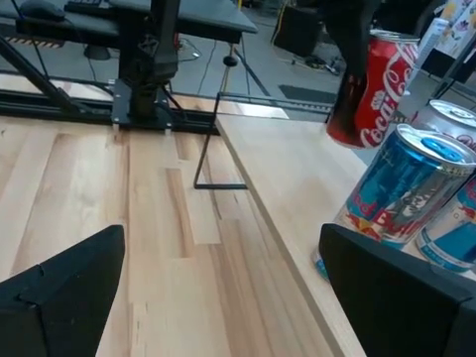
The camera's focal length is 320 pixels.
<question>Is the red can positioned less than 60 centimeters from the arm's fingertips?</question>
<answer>Yes.</answer>
